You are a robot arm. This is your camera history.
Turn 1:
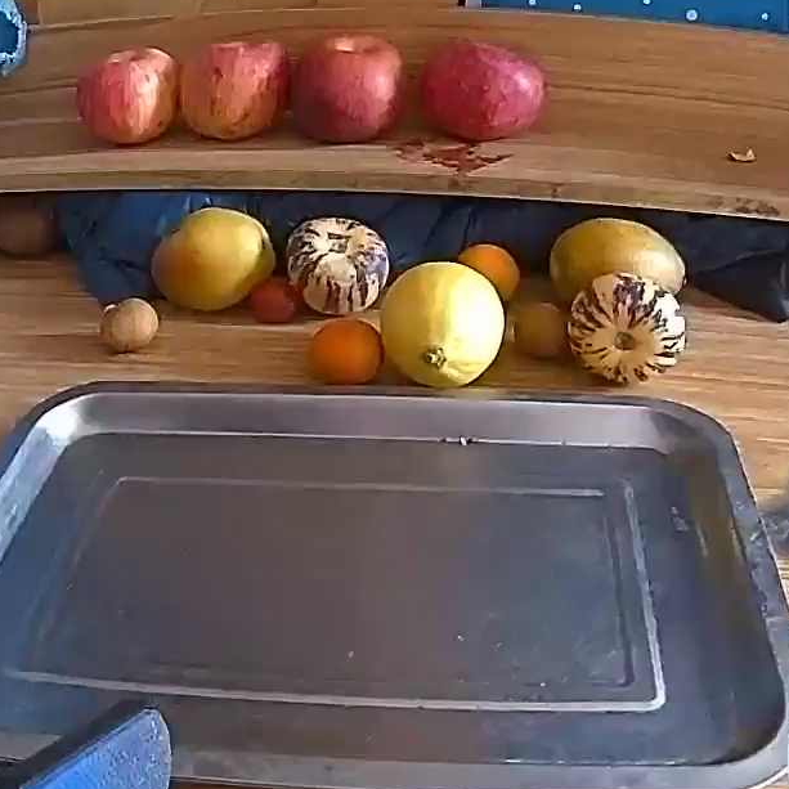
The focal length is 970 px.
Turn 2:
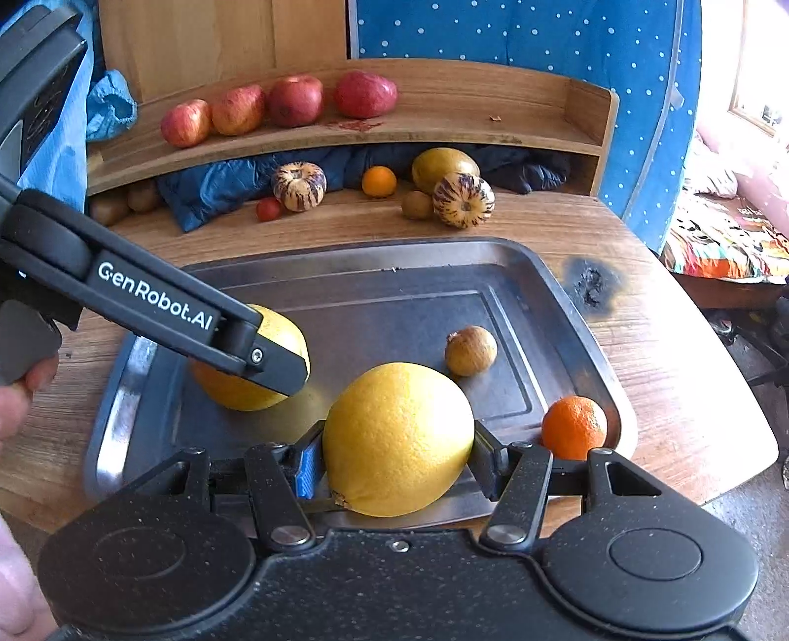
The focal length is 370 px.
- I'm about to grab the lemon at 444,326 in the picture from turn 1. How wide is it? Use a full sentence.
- To grasp the lemon at 444,326 in the picture from turn 1, the gripper must open about 6 cm.
